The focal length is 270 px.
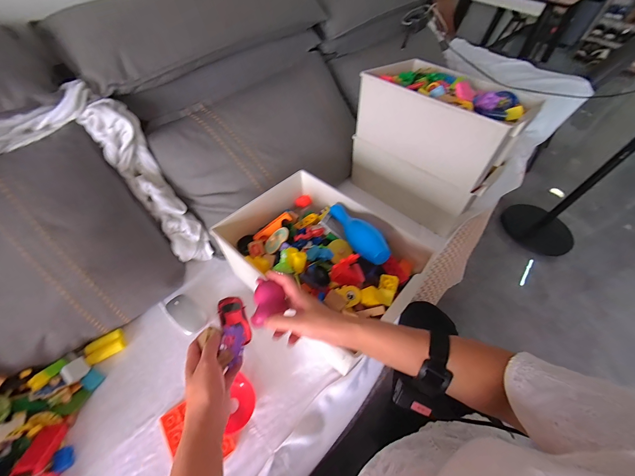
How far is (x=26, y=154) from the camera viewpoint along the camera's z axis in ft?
1.670

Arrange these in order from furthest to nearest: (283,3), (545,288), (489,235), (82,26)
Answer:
(489,235) > (545,288) > (283,3) > (82,26)

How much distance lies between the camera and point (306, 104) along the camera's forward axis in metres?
0.871

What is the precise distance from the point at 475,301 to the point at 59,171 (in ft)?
4.553

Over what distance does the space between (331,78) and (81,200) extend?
866 mm

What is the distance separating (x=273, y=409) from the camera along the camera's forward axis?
53.3cm

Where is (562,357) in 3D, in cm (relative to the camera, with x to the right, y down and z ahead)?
(94.2, 46.0, 105.1)

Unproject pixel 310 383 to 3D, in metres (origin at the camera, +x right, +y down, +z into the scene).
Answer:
(-0.016, 0.305, 0.573)

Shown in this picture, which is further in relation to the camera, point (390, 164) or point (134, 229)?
point (390, 164)

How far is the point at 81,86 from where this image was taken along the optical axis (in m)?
0.556

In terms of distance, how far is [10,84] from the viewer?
1.617ft

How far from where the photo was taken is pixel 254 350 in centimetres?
58.9

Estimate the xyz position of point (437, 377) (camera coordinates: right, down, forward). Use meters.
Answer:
(0.149, 0.174, 0.342)

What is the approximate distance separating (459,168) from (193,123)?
67.9 centimetres

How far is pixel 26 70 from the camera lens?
20.21 inches

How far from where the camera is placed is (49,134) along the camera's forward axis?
0.544m

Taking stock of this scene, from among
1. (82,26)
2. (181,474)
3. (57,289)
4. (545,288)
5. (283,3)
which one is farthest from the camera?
(545,288)

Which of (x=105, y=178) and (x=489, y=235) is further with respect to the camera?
(x=489, y=235)

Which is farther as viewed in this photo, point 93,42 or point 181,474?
point 93,42

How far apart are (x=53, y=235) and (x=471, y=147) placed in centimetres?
86.7

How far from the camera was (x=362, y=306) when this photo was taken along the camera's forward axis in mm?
547

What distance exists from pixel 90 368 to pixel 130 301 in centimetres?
13.7

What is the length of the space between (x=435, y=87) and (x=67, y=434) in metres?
1.049
